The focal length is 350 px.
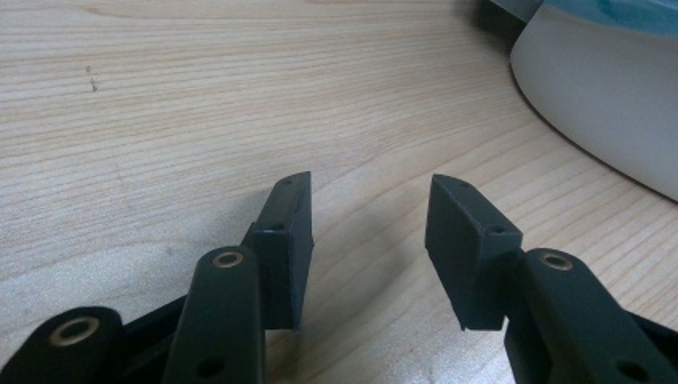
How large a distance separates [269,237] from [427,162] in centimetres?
9.0

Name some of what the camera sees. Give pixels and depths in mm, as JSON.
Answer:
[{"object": "white rounded plastic bin wall", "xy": [608, 96], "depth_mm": 150}]

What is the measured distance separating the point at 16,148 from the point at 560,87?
0.213 meters

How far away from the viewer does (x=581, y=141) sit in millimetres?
168

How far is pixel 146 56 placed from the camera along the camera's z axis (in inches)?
5.27

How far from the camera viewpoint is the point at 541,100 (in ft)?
0.560

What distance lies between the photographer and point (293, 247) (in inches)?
2.91

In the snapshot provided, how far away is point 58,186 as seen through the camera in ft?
0.339

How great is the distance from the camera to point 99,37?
0.435 ft

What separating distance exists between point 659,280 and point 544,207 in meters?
0.054

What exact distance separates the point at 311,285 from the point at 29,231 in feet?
0.263

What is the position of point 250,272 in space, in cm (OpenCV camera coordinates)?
(-1.7, 1.5, 6.5)

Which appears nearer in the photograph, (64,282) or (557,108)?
(64,282)

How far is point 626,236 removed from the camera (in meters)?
0.150

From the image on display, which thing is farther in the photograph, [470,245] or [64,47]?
[64,47]

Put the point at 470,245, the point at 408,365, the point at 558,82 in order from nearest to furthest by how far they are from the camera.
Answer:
the point at 470,245 < the point at 408,365 < the point at 558,82

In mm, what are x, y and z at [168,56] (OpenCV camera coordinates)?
(-67, -54, 136)

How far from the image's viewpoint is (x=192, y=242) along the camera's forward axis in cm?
10.5
